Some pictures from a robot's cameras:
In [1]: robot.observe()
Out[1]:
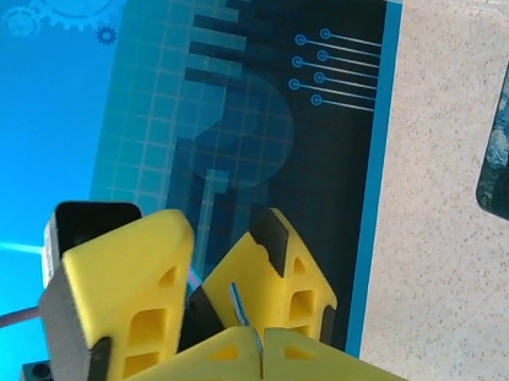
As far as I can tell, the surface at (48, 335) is 149 mm from the camera.
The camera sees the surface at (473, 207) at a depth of 459 mm.
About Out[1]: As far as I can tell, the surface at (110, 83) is 709 mm from the camera.
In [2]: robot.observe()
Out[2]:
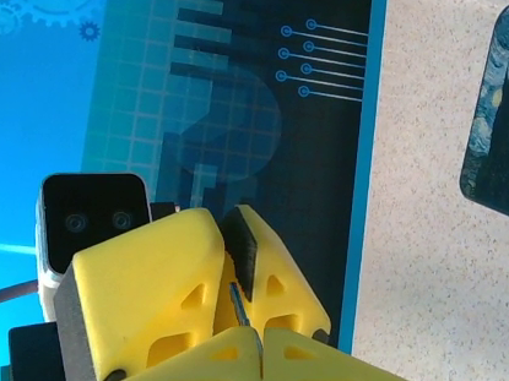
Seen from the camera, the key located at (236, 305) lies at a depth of 119 mm.
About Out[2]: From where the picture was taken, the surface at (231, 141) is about 732 mm away.
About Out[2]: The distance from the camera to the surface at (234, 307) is 120 mm.
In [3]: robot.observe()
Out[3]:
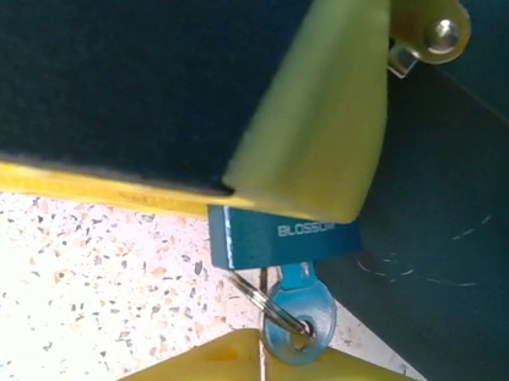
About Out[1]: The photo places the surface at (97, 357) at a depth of 120 mm.
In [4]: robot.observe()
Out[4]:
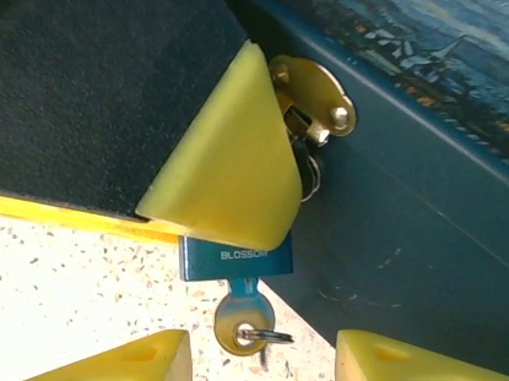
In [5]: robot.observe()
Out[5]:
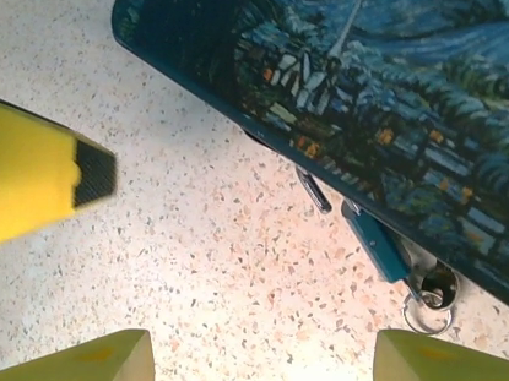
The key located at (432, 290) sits 157 mm from the camera.
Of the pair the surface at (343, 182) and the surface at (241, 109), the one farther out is the surface at (241, 109).
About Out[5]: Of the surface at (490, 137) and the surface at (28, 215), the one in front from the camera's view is the surface at (490, 137).
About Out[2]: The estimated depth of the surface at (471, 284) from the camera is 425 mm.
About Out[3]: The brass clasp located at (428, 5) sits 68 mm from the camera.
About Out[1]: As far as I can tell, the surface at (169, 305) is 130 mm from the camera.
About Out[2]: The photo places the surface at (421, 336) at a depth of 497 mm.
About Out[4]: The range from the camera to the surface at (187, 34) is 76 mm.
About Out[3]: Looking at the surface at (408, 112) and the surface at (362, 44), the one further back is the surface at (408, 112).
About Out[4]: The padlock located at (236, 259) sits 103 mm from the camera.
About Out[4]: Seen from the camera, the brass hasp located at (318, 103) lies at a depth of 100 mm.
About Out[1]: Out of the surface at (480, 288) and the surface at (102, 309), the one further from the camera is the surface at (480, 288).
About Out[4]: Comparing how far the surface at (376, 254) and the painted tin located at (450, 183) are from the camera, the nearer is the painted tin located at (450, 183).
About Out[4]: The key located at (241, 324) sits 105 mm from the camera.
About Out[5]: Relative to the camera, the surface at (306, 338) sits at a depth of 187 mm.
